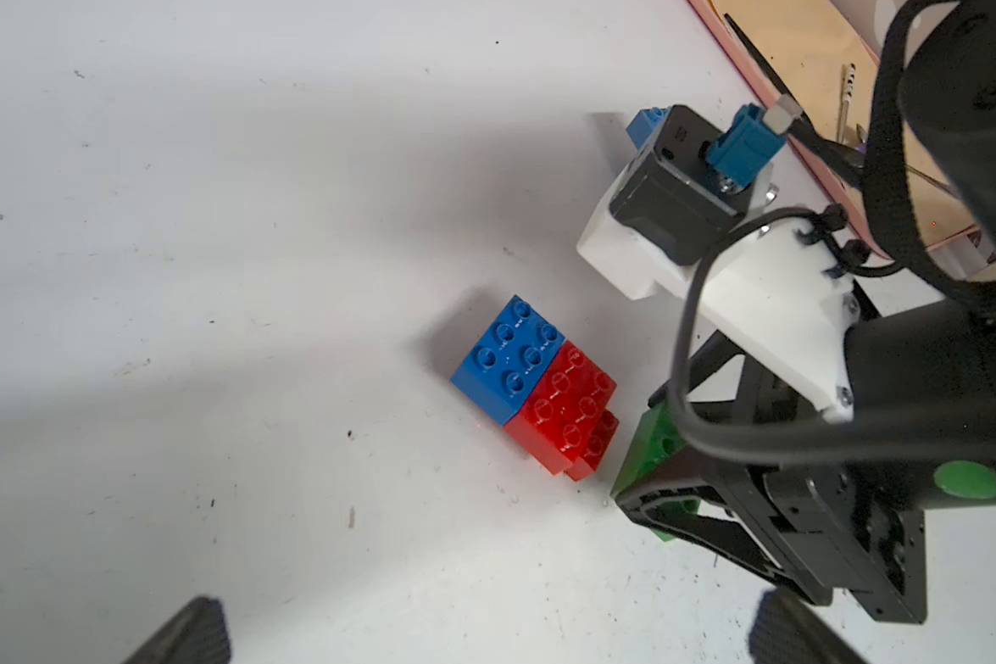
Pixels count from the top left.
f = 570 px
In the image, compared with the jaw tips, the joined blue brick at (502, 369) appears higher.
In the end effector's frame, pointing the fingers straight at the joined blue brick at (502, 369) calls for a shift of 0.01 m right and 0.06 m down.
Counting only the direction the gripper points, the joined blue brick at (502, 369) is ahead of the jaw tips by 0.16 m.
